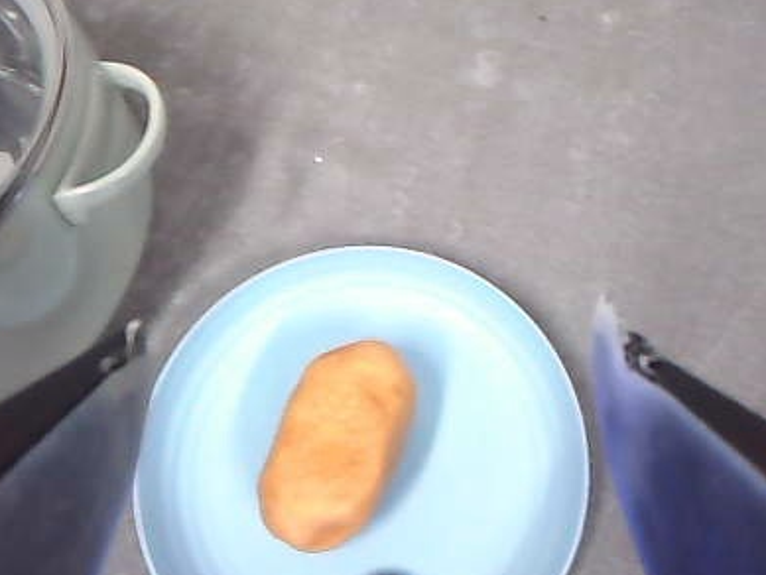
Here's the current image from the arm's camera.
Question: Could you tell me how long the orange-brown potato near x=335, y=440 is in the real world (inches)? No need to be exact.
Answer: 4

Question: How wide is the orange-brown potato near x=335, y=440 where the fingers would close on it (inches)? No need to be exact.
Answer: 2

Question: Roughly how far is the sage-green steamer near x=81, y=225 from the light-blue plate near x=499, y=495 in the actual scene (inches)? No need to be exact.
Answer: 9

